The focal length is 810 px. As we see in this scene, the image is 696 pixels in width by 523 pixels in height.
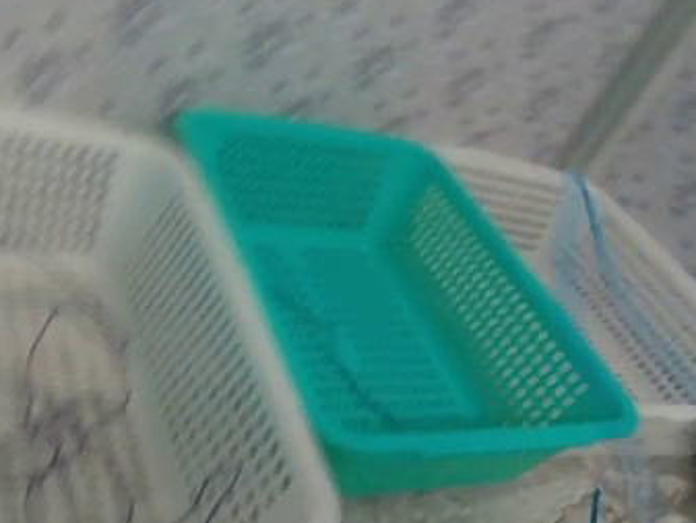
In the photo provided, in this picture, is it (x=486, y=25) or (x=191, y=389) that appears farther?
(x=486, y=25)

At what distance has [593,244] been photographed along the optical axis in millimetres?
919

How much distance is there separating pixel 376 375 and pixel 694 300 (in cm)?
35.5

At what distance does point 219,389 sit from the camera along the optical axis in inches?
18.50

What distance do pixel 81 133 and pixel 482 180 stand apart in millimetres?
449

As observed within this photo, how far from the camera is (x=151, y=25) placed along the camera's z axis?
61.5cm

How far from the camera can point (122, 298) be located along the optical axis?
0.574m

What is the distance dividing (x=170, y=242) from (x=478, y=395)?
0.282 m

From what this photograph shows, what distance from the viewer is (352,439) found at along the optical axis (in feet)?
1.439

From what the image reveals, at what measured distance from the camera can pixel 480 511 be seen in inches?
23.41

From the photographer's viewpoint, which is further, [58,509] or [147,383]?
[147,383]

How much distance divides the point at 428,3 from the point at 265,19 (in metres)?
0.156

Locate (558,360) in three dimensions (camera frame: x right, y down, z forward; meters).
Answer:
(0.155, 0.074, 0.618)

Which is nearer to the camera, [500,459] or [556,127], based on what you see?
[500,459]

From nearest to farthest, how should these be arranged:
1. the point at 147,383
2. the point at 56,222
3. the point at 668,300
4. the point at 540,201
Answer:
1. the point at 147,383
2. the point at 56,222
3. the point at 668,300
4. the point at 540,201

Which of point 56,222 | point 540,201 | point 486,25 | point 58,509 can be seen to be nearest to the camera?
point 58,509

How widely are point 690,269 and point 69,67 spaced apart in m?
0.634

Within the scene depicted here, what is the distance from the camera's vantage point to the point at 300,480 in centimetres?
40.2

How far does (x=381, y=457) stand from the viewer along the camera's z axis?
17.73 inches

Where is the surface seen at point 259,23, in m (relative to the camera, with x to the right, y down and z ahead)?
(-0.073, -0.193, 0.659)

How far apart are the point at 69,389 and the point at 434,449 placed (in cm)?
22.9

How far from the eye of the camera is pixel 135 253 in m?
0.582

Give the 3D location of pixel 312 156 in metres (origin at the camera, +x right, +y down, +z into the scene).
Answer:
(-0.033, -0.094, 0.727)
